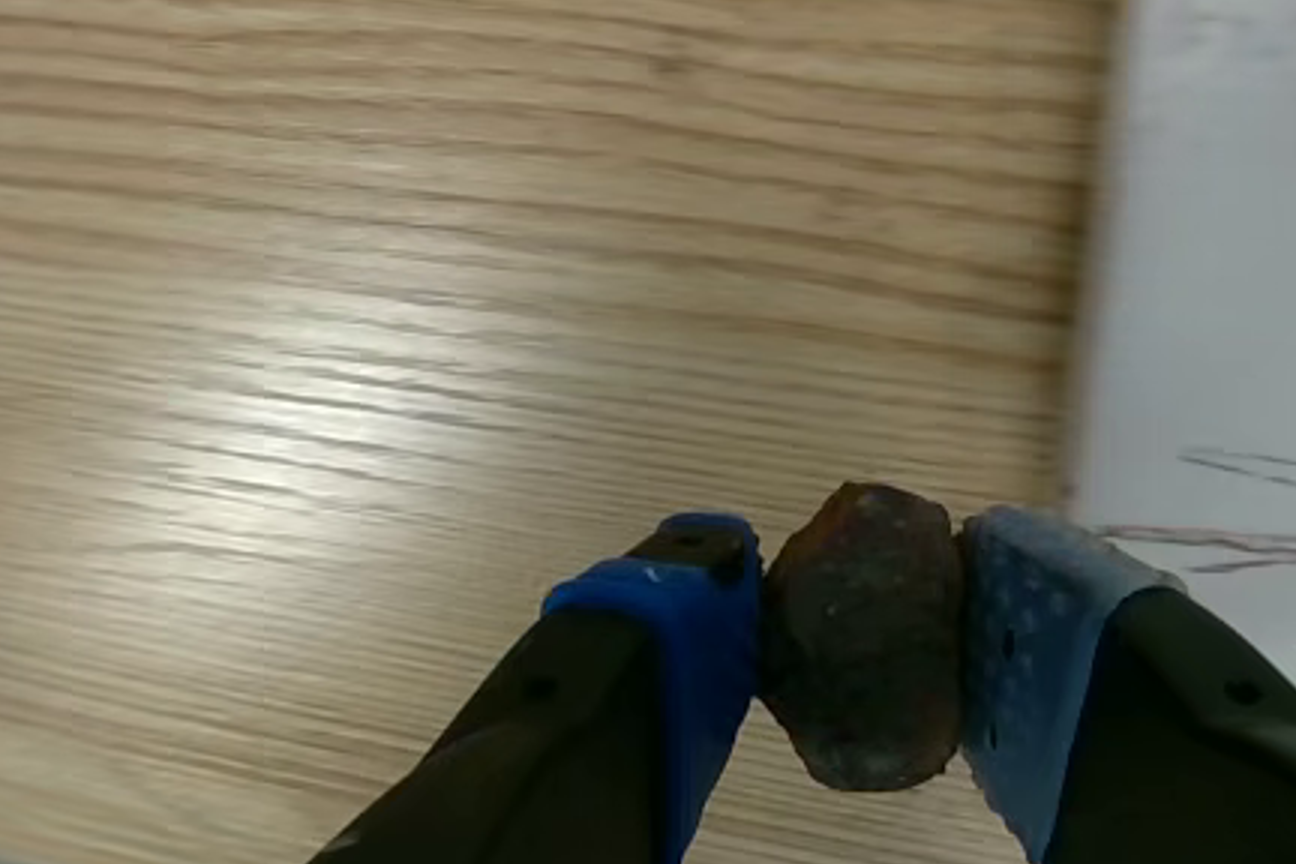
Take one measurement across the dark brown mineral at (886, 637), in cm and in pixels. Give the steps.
True size ≈ 2.2 cm
Edge pixels: (763, 637), (961, 637)
Apparent size = 961 − 763 = 198 px
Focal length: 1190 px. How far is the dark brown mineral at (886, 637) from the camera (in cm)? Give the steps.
Distance from the camera = focal length × true size ÷ apparent size = 1190 × 2.2 ÷ 198 = 13.2 cm
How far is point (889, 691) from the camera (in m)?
0.13
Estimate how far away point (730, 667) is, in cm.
13.0
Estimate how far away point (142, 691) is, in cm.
19.0
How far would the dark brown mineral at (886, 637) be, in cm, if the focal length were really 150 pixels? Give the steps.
Distance from the camera = focal length × true size ÷ apparent size = 150 × 2.2 ÷ 198 = 1.7 cm
